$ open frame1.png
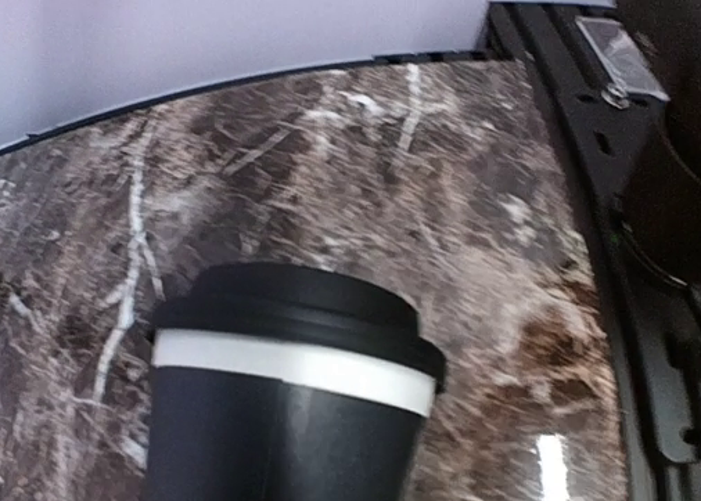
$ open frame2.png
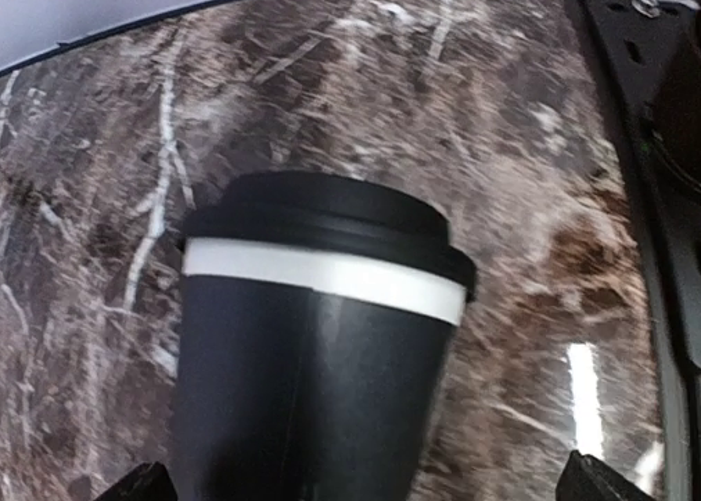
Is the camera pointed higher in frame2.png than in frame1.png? no
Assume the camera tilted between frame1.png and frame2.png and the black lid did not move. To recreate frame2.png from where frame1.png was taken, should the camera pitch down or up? down
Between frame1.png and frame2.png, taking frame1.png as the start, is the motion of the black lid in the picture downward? no
